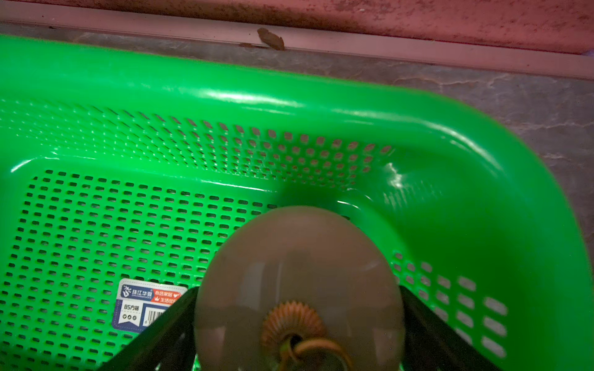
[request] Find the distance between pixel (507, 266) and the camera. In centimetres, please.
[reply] 8.0 cm
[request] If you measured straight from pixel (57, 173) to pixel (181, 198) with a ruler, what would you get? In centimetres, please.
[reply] 10.6 cm
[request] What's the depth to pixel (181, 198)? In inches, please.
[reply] 6.6 in
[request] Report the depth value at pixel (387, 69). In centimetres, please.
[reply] 18.2 cm
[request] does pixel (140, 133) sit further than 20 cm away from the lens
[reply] nope
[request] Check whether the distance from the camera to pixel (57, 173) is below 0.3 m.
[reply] yep
